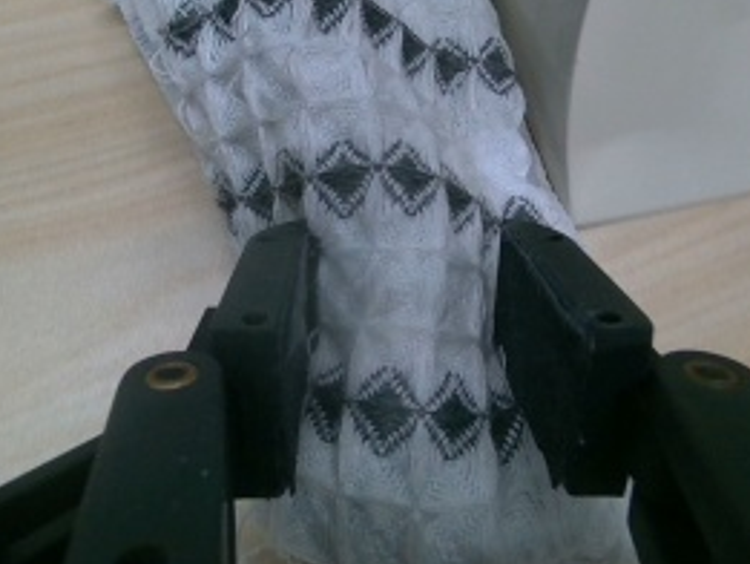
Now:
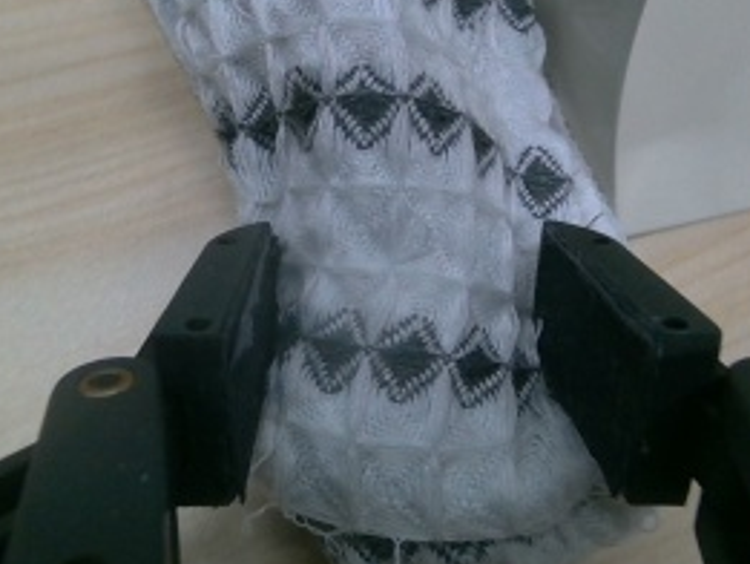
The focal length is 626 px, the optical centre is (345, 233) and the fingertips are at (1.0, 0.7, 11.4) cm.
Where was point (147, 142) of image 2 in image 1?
[150, 135]
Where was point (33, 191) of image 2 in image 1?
[48, 177]
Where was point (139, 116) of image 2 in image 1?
[143, 113]
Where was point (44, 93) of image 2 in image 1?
[59, 91]
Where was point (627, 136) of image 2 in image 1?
[580, 135]
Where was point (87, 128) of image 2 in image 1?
[98, 122]
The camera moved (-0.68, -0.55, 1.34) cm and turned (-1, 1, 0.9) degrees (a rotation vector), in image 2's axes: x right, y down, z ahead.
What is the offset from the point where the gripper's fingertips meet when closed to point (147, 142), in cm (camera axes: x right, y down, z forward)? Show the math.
Match in image 1: (150, 135)
Lens distortion: small
Without the rotation = (150, 135) rotated by (1, -1, -0.9) degrees = (136, 126)
Shift in y = 126 - 142 = -16 px
Pixels from centre = 126 - 233 = -107 px
Depth = (focal length * move down - pixels from centre * move ahead) / shift = (626 * (-0.55) - (-107) * 1.34) / (-16) = (-344.3 - (-143.38)) / (-16) = -200.92 / (-16) = 12.6 cm
Right of the camera = (x - centre x) * depth / focal length = (147 - 345) * 12.6 / 626 = -4.0 cm
Down from the camera = (y - centre y) * depth / focal length = (142 - 233) * 12.6 / 626 = -1.8 cm
From the fingertips = (right, down, depth) - fingertips = (-4.0, -1.8, 12.6) - (1.0, 0.7, 11.4) = (-5.0, -2.5, 1.2) cm
Between the fingers? no
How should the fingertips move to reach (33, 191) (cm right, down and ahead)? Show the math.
Match in image 1: (48, 177)
Lens distortion: small
Without the rotation = (48, 177) rotated by (1, -1, -0.9) degrees = (33, 170)
Shift in y = 170 - 191 = -21 px
Pixels from centre = 170 - 233 = -63 px
Depth = (focal length * move down - pixels from centre * move ahead) / shift = (626 * (-0.55) - (-63) * 1.34) / (-21) = (-344.3 - (-84.42)) / (-21) = -259.88 / (-21) = 12.4 cm
Right of the camera = (x - centre x) * depth / focal length = (33 - 345) * 12.4 / 626 = -6.2 cm
Down from the camera = (y - centre y) * depth / focal length = (191 - 233) * 12.4 / 626 = -0.8 cm
From the fingertips = (right, down, depth) - fingertips = (-6.2, -0.8, 12.4) - (1.0, 0.7, 11.4) = (-7.2, -1.5, 1.0) cm
Between the fingers? no
